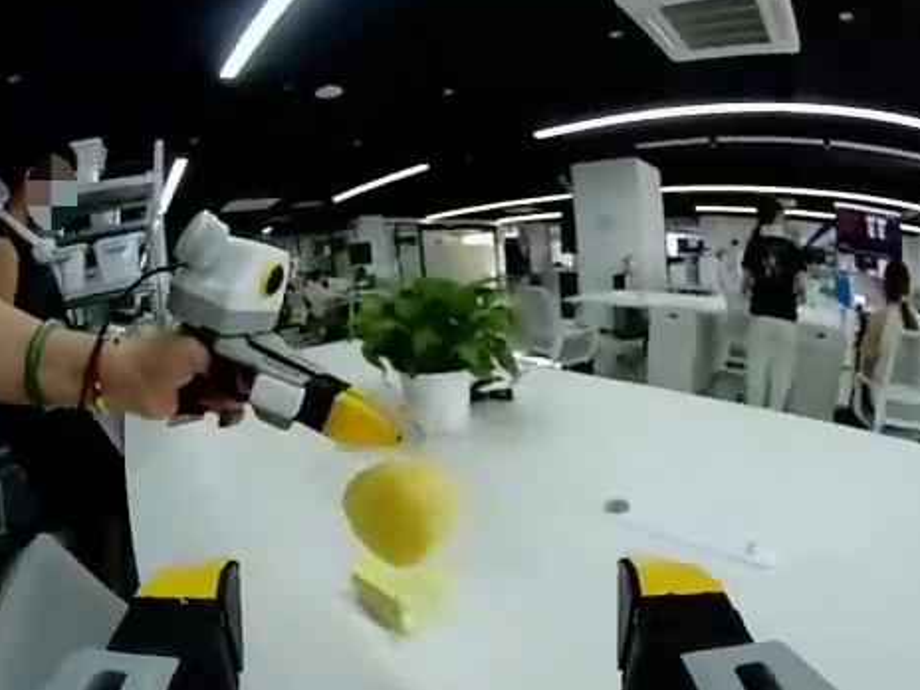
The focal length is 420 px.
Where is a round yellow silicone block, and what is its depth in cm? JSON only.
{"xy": [401, 506], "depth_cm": 25.5}
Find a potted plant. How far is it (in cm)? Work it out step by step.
Position in the image: (447, 334)
Opposite edges: (400, 373), (503, 292)
Size in pixels = √((503 − 400)² + (373 − 292)²) = 131 px
Actual size ≈ 27.4 cm
Distance from the camera = focal length × actual size / size in pixels = 420 × 27.4 / 131 = 87.8 cm
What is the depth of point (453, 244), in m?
5.652
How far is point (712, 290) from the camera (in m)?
4.430
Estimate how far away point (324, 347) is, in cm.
191.8
